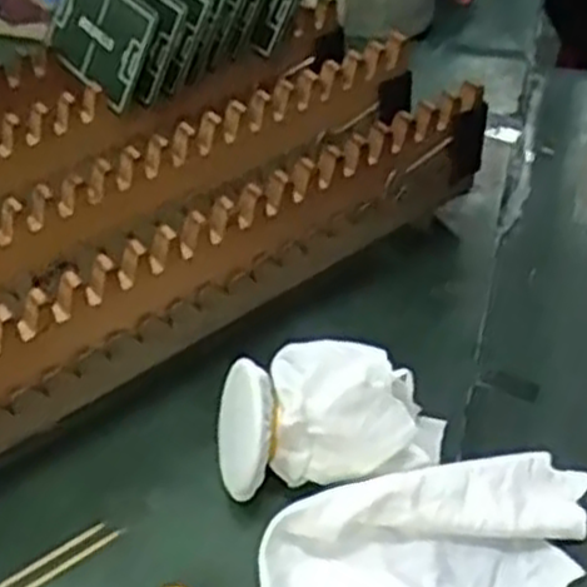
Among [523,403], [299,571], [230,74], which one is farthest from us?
[230,74]

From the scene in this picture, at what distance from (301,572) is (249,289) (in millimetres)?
127

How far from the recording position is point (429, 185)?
0.471m

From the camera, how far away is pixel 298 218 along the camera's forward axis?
414 mm

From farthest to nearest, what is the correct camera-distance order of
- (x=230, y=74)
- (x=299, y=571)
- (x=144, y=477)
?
(x=230, y=74) > (x=144, y=477) > (x=299, y=571)

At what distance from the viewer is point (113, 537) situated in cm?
36.1

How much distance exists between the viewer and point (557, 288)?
1.611ft

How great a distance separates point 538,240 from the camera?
50.8 centimetres

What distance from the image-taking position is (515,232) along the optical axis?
50.4cm

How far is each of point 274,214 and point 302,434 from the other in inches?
3.87

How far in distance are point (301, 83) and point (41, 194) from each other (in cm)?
13.6

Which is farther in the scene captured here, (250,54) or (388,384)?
(250,54)

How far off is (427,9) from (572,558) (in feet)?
1.382

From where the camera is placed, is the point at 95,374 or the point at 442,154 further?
the point at 442,154

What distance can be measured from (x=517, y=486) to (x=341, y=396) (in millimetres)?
84

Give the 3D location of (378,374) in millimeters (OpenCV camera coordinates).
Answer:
(34, 32, 371)

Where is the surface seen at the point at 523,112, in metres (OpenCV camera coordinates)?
(0.141, -0.111, 0.563)

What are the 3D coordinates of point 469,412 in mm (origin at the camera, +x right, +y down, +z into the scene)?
(81, 55, 426)

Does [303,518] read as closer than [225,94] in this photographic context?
Yes

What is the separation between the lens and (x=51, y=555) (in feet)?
1.171

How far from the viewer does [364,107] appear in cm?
47.8

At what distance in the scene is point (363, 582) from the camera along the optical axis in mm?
350

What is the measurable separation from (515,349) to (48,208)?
0.731 ft
